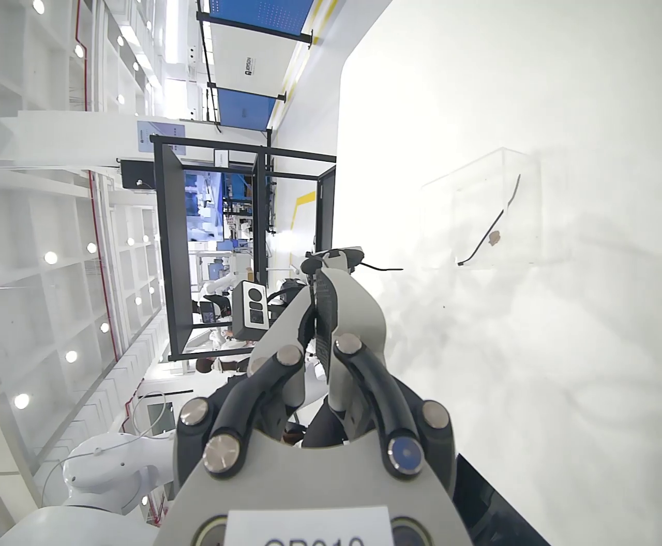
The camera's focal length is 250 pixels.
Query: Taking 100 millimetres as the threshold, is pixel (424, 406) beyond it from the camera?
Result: No.
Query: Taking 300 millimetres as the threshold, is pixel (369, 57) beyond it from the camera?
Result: Yes.
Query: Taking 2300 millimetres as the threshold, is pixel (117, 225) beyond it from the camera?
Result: Yes.
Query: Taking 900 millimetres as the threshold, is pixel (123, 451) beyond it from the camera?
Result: No.
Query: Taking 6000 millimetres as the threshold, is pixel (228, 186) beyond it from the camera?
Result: No.
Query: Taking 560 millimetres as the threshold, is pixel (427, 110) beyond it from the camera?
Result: No.
